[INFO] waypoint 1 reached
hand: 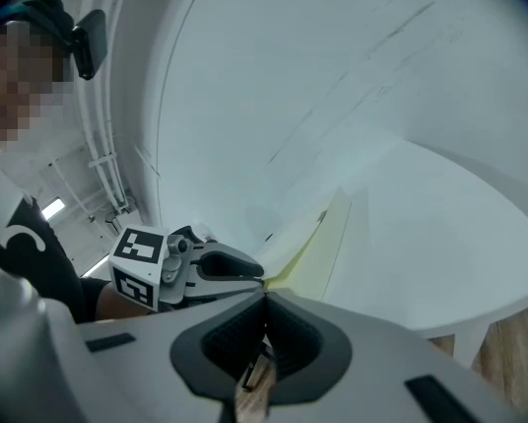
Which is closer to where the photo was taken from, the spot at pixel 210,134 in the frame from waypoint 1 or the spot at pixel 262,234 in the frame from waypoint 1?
spot at pixel 210,134 in the frame from waypoint 1
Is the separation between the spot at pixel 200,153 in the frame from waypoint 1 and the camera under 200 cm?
Yes.
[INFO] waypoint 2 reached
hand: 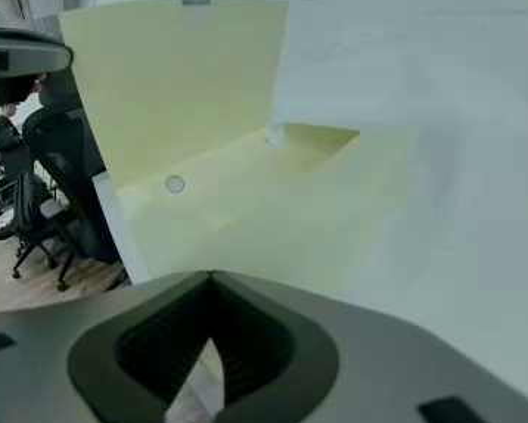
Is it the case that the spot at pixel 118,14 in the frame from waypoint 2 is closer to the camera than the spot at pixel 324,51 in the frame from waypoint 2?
Yes.
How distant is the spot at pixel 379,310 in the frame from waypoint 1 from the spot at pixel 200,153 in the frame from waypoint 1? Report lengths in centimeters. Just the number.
119.4
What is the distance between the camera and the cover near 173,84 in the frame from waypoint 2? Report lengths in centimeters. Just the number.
23.2
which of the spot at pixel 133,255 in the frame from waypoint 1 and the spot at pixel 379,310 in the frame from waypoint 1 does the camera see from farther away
spot at pixel 133,255 in the frame from waypoint 1
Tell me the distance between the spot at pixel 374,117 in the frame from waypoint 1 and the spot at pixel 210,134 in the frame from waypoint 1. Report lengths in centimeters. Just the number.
86.9
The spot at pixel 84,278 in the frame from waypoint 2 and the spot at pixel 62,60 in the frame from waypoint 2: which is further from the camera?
spot at pixel 84,278 in the frame from waypoint 2
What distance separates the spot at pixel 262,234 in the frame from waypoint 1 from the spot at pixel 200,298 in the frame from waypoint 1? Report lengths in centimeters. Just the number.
92.0
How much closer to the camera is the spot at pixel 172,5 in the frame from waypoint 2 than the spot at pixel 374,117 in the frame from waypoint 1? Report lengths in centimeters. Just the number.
24.8
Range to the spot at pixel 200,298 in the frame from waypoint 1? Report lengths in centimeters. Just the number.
15.6
